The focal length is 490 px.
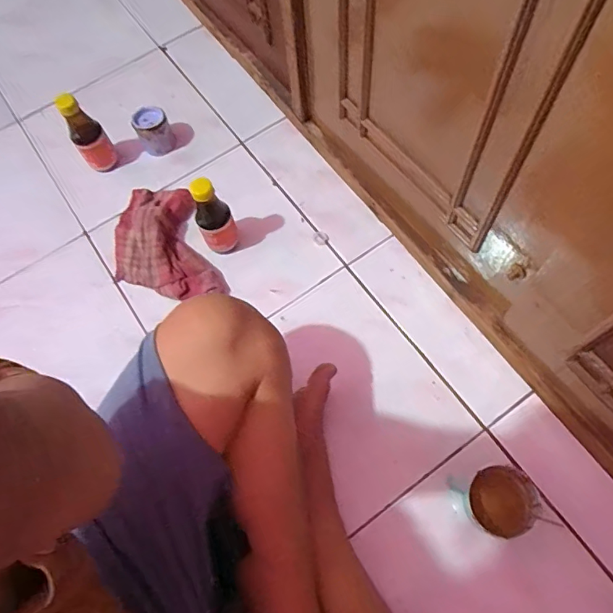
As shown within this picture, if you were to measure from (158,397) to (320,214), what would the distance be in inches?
18.25

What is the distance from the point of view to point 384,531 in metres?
0.606

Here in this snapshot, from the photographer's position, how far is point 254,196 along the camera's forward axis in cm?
85.7

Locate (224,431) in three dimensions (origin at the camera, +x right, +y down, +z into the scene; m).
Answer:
(-0.080, 0.122, 0.479)

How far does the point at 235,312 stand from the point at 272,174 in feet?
1.417

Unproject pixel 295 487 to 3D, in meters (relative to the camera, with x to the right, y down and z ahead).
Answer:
(-0.011, 0.192, 0.519)

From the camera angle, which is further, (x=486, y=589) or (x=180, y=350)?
(x=486, y=589)

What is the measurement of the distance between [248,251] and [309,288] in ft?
0.391

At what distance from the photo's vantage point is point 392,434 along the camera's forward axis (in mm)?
652

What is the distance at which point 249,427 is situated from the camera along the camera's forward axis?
485 millimetres

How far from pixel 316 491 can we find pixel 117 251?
0.511 meters

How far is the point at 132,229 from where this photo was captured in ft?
2.633

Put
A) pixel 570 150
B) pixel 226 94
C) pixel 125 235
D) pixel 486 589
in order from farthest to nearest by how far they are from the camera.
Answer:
pixel 226 94 > pixel 125 235 > pixel 486 589 > pixel 570 150

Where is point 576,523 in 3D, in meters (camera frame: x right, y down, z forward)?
(0.333, 0.268, 0.604)

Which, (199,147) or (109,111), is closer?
(199,147)

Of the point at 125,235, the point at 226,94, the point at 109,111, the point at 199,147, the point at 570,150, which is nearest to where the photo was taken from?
the point at 570,150

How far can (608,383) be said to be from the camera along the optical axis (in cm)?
51.6

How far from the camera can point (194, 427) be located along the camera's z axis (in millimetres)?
474

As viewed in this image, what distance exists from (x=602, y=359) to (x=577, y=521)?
23.5 centimetres

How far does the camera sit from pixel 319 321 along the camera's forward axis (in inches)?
28.51

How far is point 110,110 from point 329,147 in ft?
1.861

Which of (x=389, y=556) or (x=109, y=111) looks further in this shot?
(x=109, y=111)

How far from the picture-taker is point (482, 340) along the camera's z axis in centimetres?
69.7
